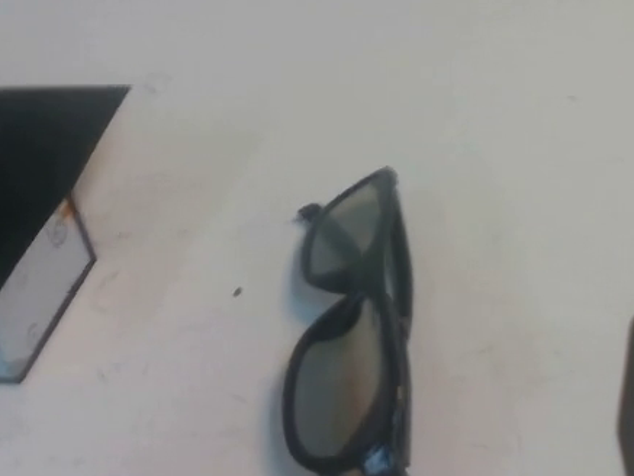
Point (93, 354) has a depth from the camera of 338 mm.
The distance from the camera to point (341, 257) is 323 mm.
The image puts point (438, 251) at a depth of 349 mm.
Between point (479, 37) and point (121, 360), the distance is 268 mm.
